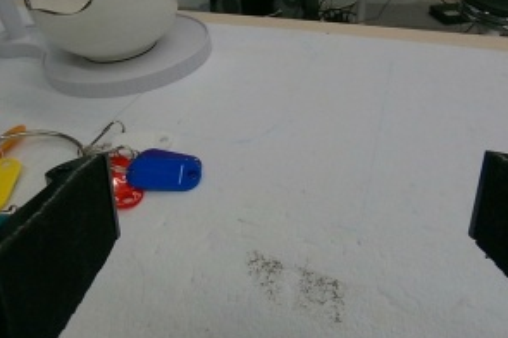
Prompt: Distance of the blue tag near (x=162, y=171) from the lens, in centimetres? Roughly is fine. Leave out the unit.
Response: 23

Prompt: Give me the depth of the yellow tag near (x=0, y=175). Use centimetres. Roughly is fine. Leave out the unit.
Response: 24

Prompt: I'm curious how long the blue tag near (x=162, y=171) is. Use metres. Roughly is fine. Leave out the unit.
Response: 0.05

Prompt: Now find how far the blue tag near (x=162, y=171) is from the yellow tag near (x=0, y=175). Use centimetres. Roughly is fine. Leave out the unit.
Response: 11

